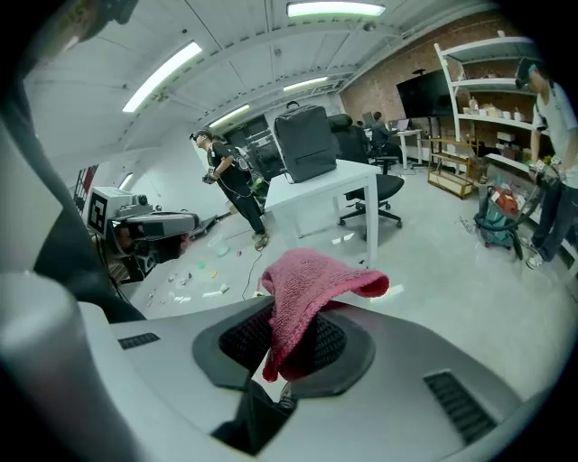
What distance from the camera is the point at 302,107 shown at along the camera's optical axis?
59.6 centimetres

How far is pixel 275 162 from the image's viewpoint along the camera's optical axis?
2790 millimetres

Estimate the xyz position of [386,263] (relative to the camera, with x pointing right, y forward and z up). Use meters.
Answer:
(0.832, 0.968, -0.287)

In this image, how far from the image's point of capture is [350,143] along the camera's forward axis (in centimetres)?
125.4

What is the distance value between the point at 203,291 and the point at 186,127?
13.102 feet

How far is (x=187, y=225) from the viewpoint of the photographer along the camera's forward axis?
18.0 cm

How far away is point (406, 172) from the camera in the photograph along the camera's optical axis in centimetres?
205.8

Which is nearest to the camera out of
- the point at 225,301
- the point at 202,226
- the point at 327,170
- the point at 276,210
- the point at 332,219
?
the point at 276,210

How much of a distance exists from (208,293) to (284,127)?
179.3cm

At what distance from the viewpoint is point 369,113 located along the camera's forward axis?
2644mm

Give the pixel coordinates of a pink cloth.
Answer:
[307, 293]

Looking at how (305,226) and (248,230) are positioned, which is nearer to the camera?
(305,226)

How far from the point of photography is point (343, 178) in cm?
60.5

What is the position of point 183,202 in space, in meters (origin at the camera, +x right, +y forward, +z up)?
(-3.118, 3.620, 0.821)

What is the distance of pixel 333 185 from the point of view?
61.2 cm

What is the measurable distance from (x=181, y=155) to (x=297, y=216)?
11.824ft

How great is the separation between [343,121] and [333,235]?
125.0cm

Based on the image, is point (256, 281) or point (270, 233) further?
point (270, 233)
